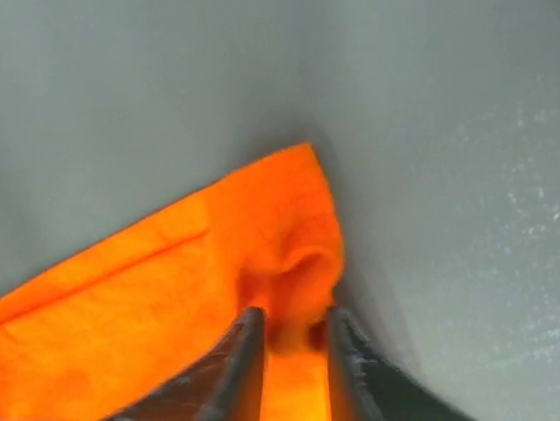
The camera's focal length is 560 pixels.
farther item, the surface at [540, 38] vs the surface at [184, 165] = surface at [184, 165]
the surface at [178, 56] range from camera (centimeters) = 16
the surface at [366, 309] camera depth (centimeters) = 16
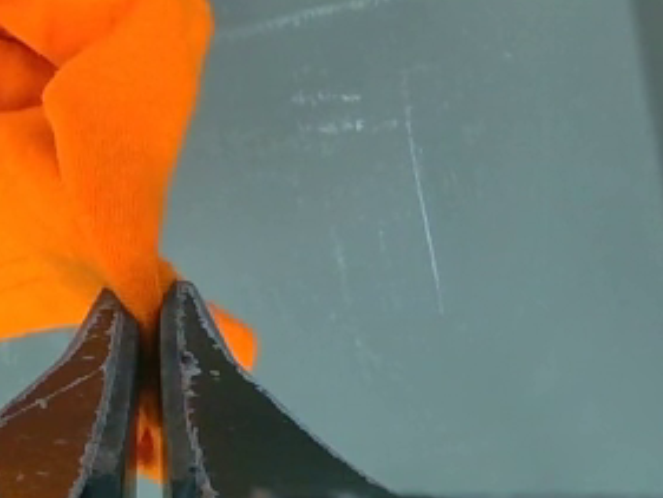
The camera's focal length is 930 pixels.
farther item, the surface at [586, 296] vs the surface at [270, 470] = surface at [586, 296]
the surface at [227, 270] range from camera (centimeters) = 27
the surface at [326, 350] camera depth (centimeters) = 28
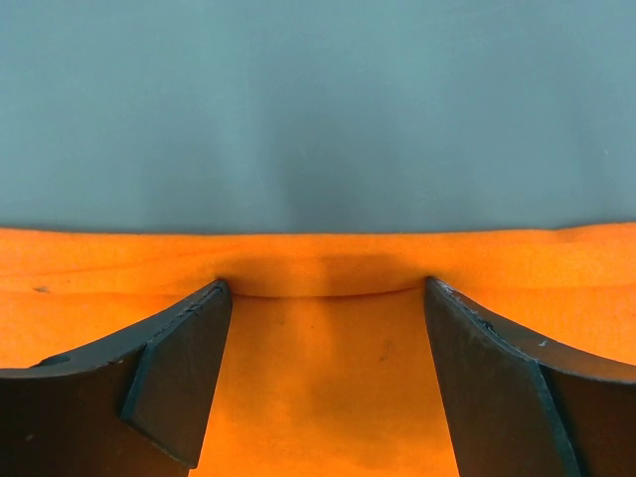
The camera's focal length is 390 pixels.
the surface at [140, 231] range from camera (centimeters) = 15
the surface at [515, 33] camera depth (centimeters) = 16
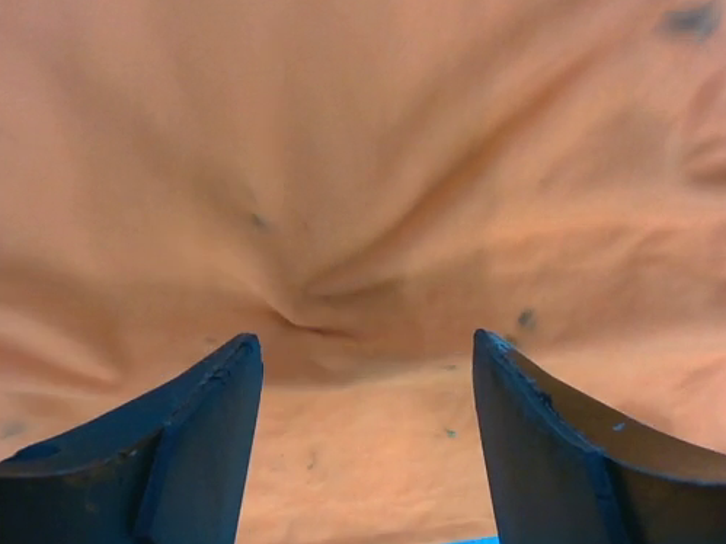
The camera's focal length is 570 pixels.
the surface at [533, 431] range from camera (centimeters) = 9
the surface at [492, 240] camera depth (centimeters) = 18
